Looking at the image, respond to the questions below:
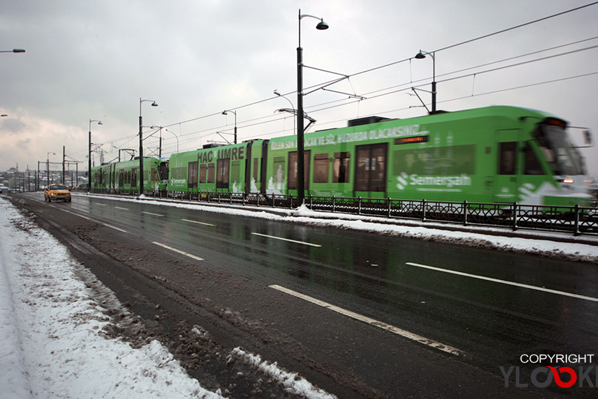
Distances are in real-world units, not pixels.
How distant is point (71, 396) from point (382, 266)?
532 cm

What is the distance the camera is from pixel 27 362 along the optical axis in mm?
2912

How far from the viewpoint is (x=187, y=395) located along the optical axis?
248 centimetres

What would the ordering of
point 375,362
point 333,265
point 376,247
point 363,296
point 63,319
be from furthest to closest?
1. point 376,247
2. point 333,265
3. point 363,296
4. point 63,319
5. point 375,362

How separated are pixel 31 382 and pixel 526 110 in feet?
44.5

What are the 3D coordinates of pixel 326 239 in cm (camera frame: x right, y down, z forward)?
(85, 122, 1032)

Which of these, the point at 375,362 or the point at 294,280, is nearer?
the point at 375,362

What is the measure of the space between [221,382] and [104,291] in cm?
324

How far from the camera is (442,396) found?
2.47 meters

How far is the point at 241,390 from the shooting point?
2574 mm

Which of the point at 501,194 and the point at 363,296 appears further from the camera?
the point at 501,194

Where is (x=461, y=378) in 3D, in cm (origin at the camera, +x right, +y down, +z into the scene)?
(133, 146, 272)

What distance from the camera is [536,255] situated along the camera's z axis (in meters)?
7.88

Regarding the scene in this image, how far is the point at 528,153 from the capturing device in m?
10.9

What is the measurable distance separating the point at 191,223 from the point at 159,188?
80.7 feet

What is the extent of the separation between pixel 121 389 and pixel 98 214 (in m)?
16.9

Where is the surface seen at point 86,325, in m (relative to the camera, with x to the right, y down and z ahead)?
(-2.31, 1.37, 3.73)

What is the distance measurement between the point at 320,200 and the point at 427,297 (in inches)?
530

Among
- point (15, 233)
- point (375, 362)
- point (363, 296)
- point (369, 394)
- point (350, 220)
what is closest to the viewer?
point (369, 394)

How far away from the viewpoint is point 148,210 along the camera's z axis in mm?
20477

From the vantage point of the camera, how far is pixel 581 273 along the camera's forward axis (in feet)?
20.2

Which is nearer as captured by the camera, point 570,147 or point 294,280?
point 294,280

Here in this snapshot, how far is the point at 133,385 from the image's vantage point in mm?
2613
